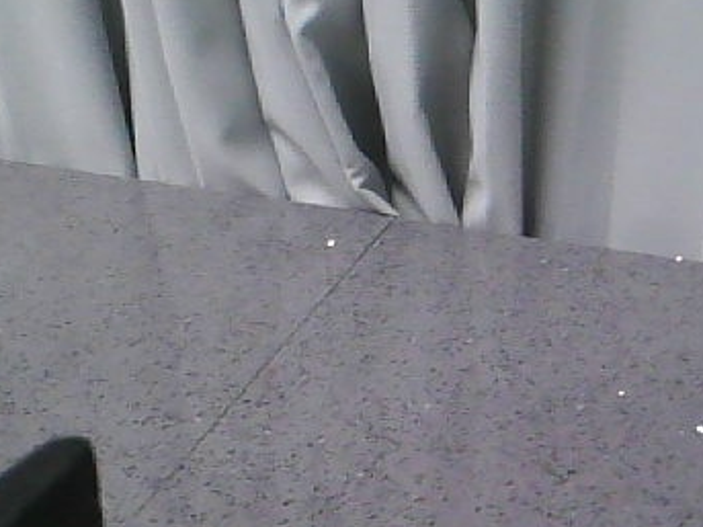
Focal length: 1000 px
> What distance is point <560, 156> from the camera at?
Around 62.3cm.
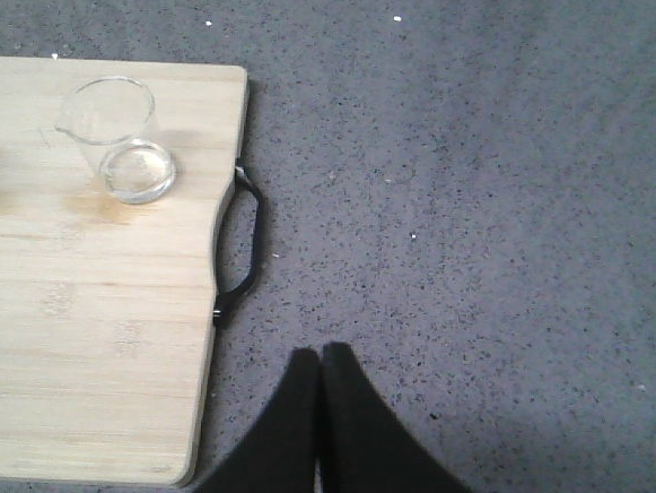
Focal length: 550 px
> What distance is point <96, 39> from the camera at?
Around 43.4cm.
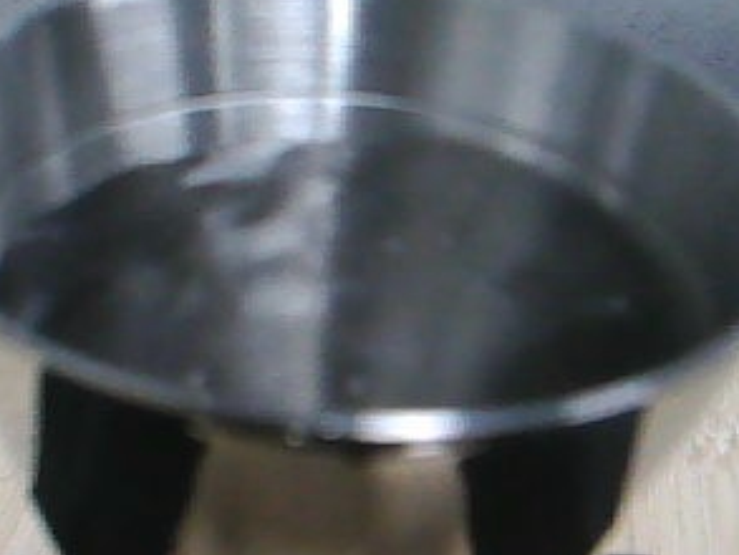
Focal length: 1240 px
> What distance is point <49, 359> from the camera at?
Around 6.5cm.
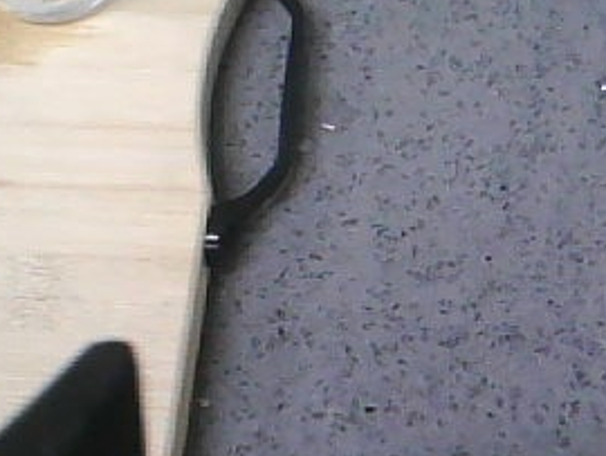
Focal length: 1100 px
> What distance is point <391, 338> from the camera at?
Around 31.0cm.
